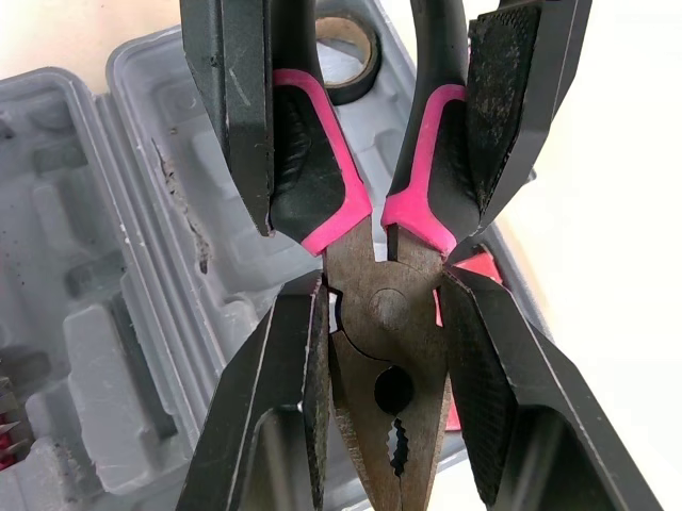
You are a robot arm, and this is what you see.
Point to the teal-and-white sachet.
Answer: No teal-and-white sachet in this image
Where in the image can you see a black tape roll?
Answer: (346, 48)
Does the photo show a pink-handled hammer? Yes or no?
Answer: No
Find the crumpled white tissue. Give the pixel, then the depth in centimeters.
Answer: No crumpled white tissue visible
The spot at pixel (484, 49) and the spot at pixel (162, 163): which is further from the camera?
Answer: spot at pixel (162, 163)
